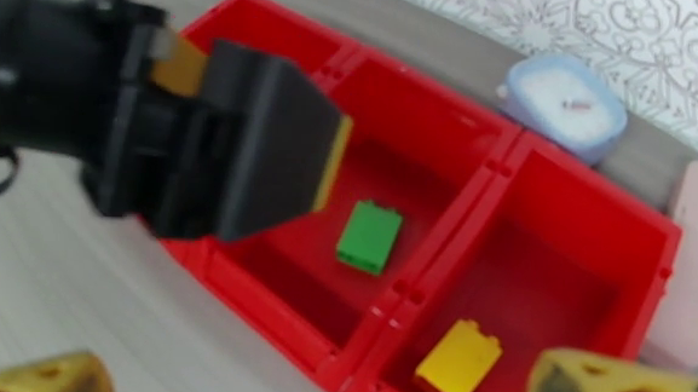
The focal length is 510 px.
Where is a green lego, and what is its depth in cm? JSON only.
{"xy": [371, 230], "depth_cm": 31.6}
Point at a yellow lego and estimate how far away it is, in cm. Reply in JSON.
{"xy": [466, 355], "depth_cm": 24.6}
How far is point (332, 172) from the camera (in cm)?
17.8
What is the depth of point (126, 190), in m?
0.143
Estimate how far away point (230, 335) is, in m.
0.297
